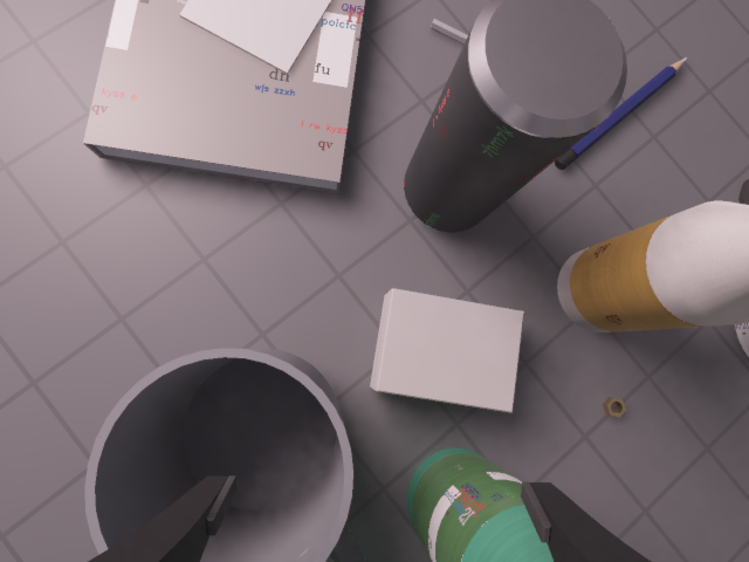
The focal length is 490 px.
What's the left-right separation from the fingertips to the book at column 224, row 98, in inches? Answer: For the book at column 224, row 98: 3.2 inches to the left.
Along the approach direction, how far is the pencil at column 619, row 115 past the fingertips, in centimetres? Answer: Still 19.9 centimetres.
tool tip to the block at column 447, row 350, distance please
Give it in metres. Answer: About 0.122 metres straight-line.
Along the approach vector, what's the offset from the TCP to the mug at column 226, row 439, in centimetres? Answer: Estimated 11.8 centimetres.
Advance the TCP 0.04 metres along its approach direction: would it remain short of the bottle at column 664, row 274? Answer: Yes
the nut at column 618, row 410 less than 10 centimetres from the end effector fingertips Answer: No
